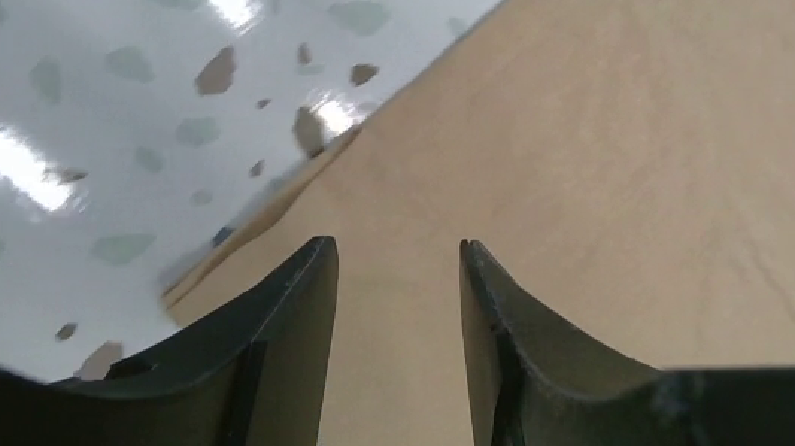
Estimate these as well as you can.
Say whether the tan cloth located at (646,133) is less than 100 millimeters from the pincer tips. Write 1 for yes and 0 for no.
0
